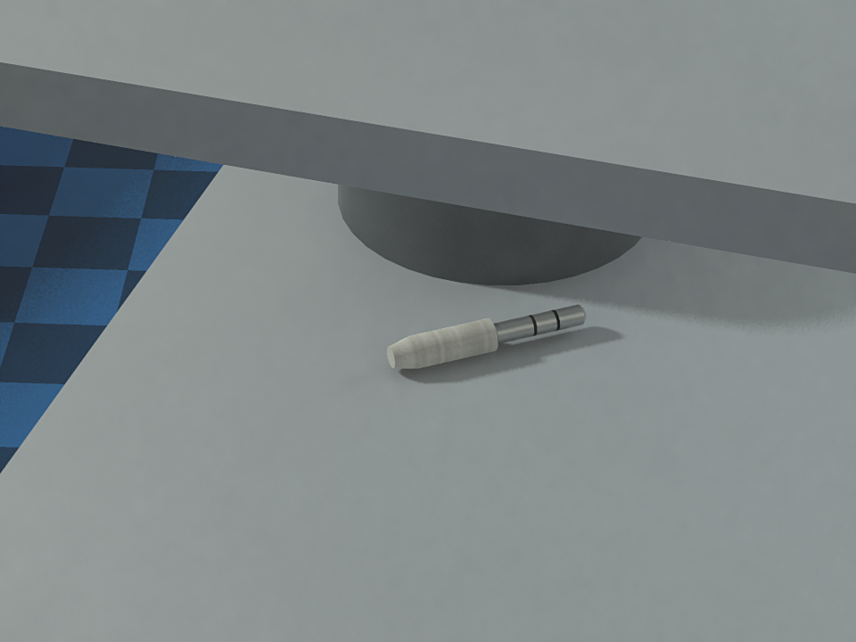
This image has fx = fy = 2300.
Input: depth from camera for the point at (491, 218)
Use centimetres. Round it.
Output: The depth is 70 cm.
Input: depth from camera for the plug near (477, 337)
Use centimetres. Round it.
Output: The depth is 68 cm.
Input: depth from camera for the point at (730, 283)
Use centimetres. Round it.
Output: The depth is 72 cm.
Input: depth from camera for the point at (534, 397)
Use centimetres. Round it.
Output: The depth is 67 cm.
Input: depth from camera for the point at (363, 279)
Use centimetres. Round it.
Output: The depth is 71 cm.
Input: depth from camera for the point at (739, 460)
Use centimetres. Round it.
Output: The depth is 64 cm.
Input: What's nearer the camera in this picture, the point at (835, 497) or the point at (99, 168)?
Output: Should be the point at (835, 497).
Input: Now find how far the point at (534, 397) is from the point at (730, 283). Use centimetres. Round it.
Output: Approximately 9 cm.
